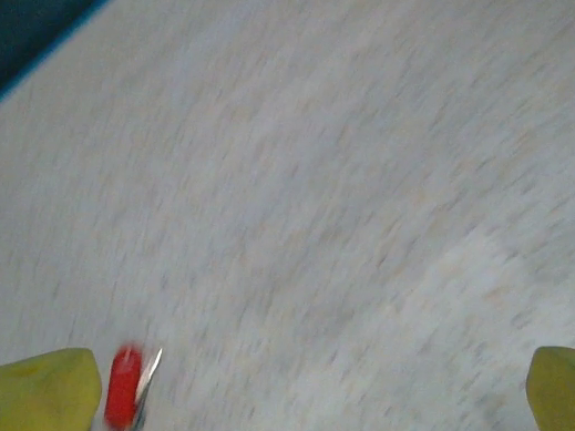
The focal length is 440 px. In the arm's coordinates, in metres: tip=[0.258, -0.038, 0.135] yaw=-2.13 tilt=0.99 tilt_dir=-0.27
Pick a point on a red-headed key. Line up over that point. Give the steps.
Red-headed key: at (124, 387)
Going straight down, the gripper lands at: (421, 398)
Offset right in the image: about -0.174 m
Offset up in the image: about 0.010 m
Image right, in the arm's axes = (cos(yaw), sin(yaw)) = (cos(-2.13), sin(-2.13)) = (-0.531, -0.848)
Image up, in the arm's axes = (-sin(yaw), cos(yaw)) = (0.848, -0.531)
Move = offset right * image right + offset up * image up = -0.174 * (-0.531, -0.848) + 0.010 * (0.848, -0.531) = (0.101, 0.142) m
Goal = tip + move = (0.258, -0.038) + (0.101, 0.142) = (0.359, 0.104) m
Distance to move = sqrt(0.101^2 + 0.142^2) = 0.174 m
Lined up to begin with (within 0.02 m)? 0.174 >= 0.02, so no
